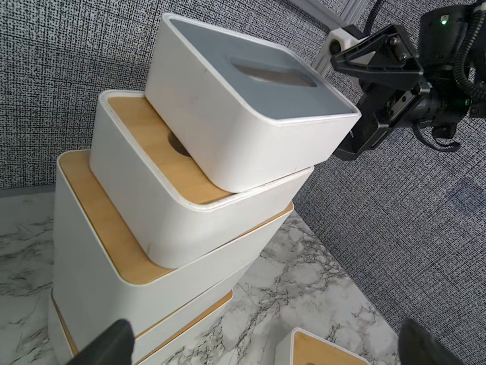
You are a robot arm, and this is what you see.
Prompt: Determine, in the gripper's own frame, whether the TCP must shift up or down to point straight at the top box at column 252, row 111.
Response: up

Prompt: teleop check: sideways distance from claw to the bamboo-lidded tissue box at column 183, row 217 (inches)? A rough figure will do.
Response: 2 inches to the left

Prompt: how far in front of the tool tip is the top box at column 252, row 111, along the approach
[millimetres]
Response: approx. 92 millimetres

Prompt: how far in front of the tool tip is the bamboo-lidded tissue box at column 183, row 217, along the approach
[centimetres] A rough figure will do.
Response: approx. 7 centimetres

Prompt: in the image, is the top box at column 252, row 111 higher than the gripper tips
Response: yes

